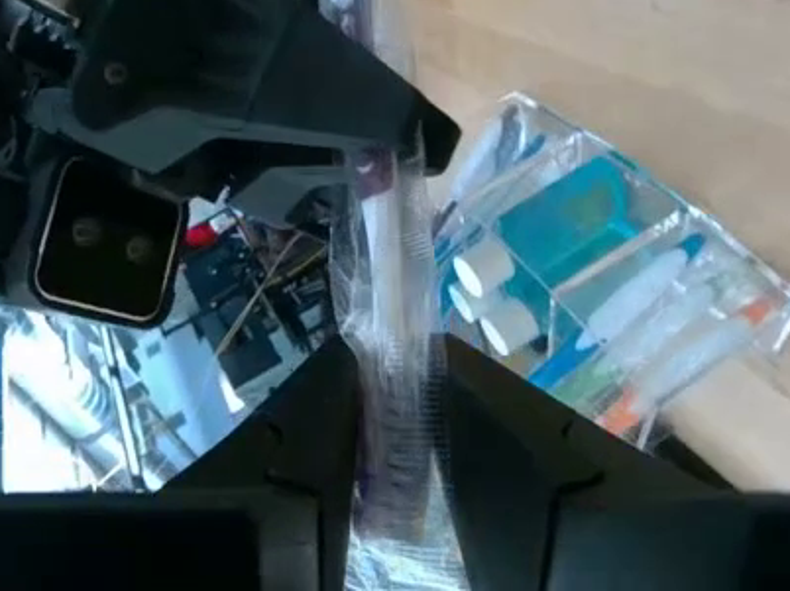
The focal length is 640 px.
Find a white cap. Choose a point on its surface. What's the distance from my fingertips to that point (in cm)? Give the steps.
Where the fingertips would meet: pixel (388, 355), depth ~ 11.0 cm
White cap: pixel (509, 324), depth ~ 30.6 cm
Ahead = object depth - fingertip depth = 30.6 - 11.0 = 19.6 cm
Right of the fingertips ~ 7.7 cm
Down from the fingertips ~ 2.0 cm
Straight-line distance = sqrt(ahead**2 + right**2 + down**2) = sqrt(19.6**2 + 7.7**2 + 2.0**2) = 21.2 cm
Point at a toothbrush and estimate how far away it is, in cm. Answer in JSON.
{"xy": [649, 283], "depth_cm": 26.8}
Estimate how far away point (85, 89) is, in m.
0.141
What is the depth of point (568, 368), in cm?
28.6
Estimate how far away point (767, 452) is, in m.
0.328
